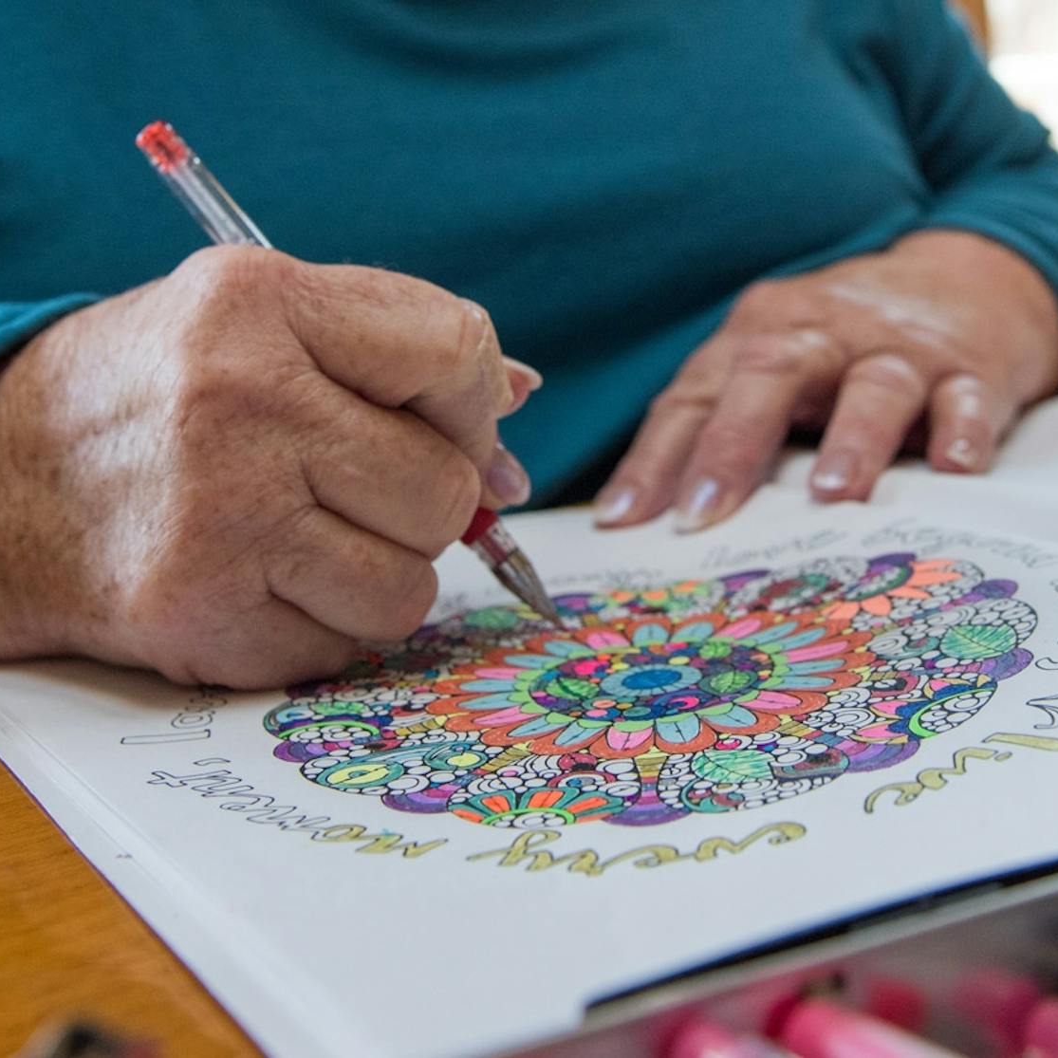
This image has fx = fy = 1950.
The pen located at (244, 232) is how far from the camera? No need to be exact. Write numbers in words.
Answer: Seventeen inches
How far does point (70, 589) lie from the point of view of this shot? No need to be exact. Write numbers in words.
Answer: Sixteen inches
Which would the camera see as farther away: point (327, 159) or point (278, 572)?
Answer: Point (327, 159)
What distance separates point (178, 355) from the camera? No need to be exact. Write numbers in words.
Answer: Fifteen inches
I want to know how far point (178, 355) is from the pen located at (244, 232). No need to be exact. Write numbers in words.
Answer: Two inches
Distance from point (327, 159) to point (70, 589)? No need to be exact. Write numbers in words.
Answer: Eight inches
